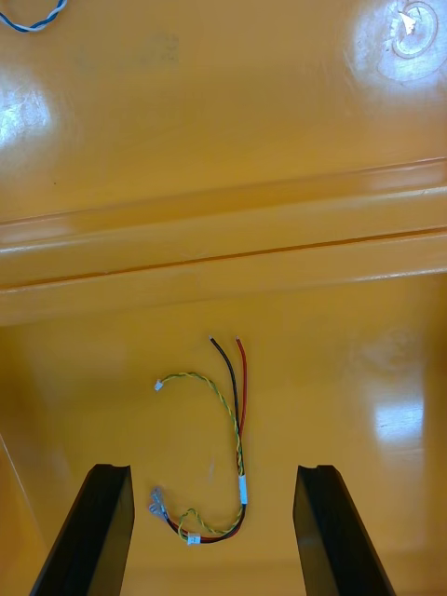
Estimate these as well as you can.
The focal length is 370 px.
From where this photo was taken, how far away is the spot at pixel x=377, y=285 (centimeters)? 19.8 cm
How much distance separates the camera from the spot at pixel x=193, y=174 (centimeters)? 18.4 cm
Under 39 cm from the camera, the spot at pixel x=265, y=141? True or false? True
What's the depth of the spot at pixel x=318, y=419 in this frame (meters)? 0.228 m
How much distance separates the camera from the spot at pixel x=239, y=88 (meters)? 0.170 m
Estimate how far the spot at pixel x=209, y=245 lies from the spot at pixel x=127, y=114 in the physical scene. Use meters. 0.093 m
